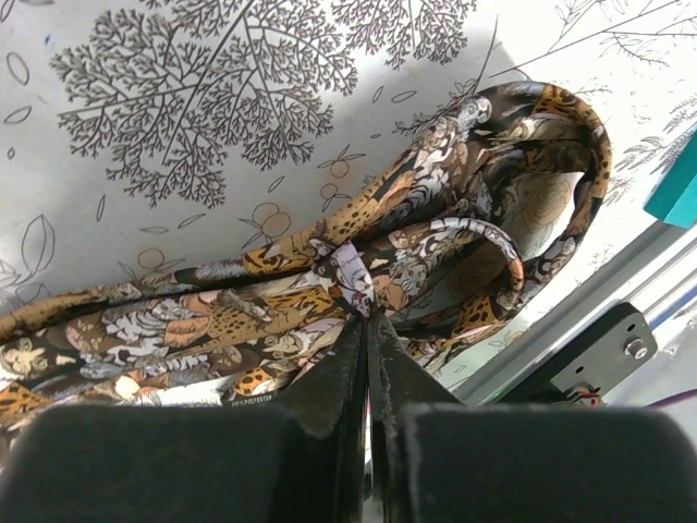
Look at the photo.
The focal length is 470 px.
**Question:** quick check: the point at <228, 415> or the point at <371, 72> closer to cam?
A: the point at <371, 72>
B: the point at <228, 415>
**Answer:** B

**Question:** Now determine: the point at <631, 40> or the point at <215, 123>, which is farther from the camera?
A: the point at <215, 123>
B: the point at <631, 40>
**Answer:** B

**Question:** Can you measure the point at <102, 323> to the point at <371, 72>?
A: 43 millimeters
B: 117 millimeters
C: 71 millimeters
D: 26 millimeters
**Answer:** B

